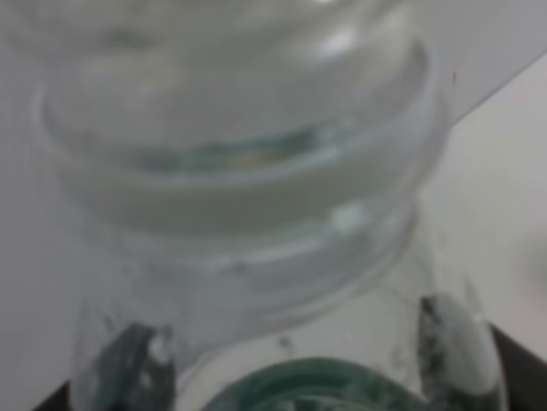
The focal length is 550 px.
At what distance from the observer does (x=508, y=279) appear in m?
0.359

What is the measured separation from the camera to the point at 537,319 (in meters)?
0.332

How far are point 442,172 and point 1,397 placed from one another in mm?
356

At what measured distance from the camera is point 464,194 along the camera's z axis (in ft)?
1.416

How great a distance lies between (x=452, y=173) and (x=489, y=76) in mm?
81

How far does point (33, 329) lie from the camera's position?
1.074ft

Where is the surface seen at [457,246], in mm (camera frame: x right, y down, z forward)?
(129, 29, 392)

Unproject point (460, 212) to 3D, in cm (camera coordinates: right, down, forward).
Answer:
(13.9, 0.5, 41.7)

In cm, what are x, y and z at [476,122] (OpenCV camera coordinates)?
(17.8, -7.3, 49.3)

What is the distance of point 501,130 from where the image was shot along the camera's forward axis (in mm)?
475

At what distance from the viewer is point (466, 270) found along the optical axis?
0.374 m

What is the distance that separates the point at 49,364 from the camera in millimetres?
343

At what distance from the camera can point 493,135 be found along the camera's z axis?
474 millimetres

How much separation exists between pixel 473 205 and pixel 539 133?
0.099 m

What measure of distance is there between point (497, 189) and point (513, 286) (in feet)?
0.317

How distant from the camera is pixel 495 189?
0.427 metres

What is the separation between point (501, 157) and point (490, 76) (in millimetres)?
71

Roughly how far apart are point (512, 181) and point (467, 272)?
9.9cm
